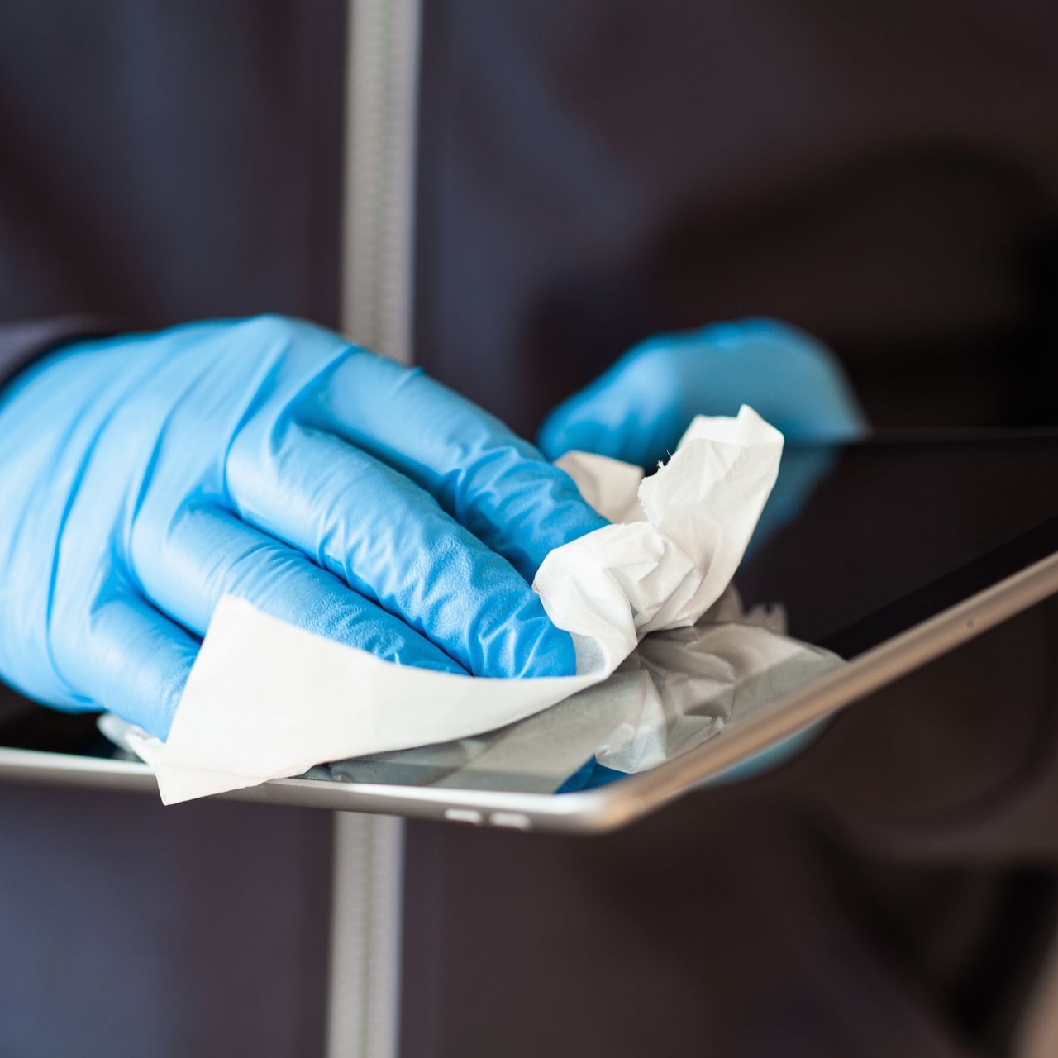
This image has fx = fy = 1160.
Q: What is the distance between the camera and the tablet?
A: roughly 22.1 centimetres
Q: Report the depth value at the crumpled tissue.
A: roughly 19.4 centimetres
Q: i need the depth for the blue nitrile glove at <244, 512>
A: roughly 26.6 centimetres
